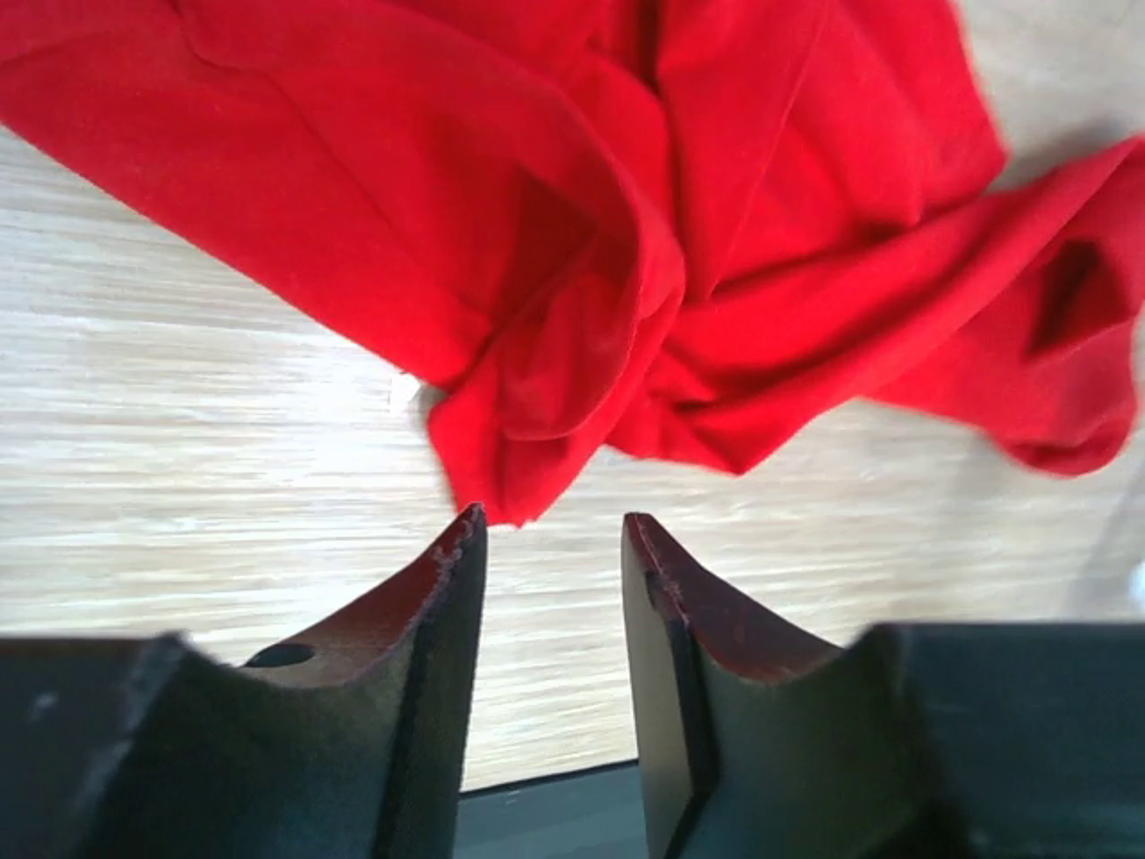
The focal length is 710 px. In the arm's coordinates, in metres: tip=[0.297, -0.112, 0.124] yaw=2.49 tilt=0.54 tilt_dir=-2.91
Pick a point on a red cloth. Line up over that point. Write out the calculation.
Red cloth: pixel (670, 228)
Where the gripper would land: (452, 360)
Offset right in the picture ≈ 0.072 m
Offset up in the picture ≈ 0.040 m
Picture right, in the arm's axes = (cos(yaw), sin(yaw)) = (cos(2.49), sin(2.49)) = (-0.795, 0.606)
Picture up, in the arm's axes = (-sin(yaw), cos(yaw)) = (-0.606, -0.795)
Move = offset right × picture right + offset up × picture up = 0.072 × (-0.795, 0.606) + 0.040 × (-0.606, -0.795) = (-0.081, 0.012) m
Goal = tip + move = (0.297, -0.112) + (-0.081, 0.012) = (0.216, -0.100) m
Length of the move = √((-0.081)² + 0.012²) = 0.082 m
Lined up to begin with (within 0.02 m)? 0.082 ≥ 0.02, so no
